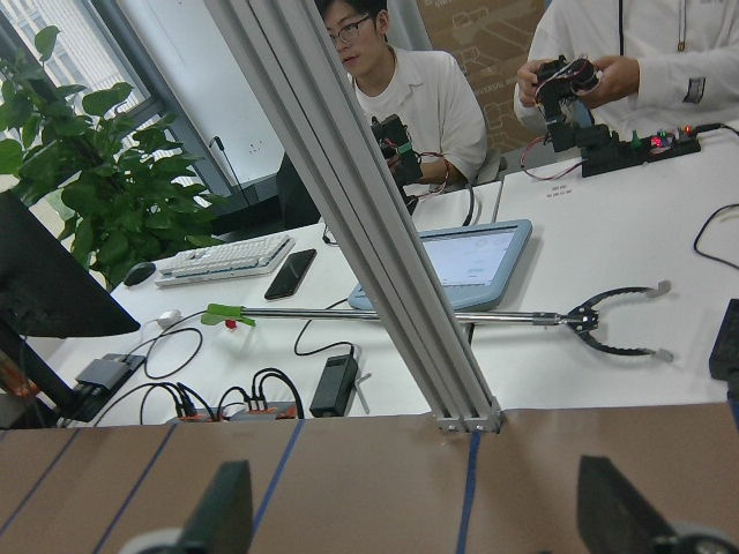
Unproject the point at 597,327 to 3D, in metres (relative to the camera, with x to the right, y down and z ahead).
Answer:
(0.298, 0.066, 0.709)

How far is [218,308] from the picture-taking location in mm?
1005

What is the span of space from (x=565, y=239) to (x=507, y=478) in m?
0.49

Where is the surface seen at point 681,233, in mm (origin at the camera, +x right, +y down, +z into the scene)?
(452, -63, 783)

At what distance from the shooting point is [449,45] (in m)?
2.62

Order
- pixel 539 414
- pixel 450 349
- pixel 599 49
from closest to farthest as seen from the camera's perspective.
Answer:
pixel 450 349 → pixel 539 414 → pixel 599 49

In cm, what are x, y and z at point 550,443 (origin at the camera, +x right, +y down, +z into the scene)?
(17.3, 16.2, 52.1)

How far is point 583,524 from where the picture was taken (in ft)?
0.47

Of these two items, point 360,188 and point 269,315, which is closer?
point 360,188

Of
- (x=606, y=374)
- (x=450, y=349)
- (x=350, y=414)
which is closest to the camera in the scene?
(x=450, y=349)

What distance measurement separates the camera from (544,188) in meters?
1.04

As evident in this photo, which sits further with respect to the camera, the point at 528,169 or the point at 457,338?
the point at 528,169

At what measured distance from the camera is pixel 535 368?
2.300ft

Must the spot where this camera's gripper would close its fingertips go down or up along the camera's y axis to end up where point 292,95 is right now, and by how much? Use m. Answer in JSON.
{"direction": "up", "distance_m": 0.185}

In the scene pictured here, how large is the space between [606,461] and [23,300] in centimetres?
115.2

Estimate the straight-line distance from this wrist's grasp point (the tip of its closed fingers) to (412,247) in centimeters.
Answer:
29.3

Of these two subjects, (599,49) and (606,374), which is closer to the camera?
(606,374)

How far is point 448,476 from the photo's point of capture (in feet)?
1.78

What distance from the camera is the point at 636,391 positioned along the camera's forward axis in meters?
0.61

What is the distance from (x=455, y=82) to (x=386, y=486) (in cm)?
115.1

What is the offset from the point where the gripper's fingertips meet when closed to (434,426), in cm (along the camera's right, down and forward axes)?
(5.7, 10.7, 43.3)

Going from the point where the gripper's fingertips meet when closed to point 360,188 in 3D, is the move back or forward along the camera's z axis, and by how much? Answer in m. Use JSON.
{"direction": "forward", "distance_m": 0.254}

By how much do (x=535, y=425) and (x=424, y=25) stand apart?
2.48m

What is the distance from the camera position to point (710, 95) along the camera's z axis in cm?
109.7

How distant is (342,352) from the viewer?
89.7 centimetres

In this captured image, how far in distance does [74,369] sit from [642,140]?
1.34 metres

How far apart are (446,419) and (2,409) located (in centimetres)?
106.1
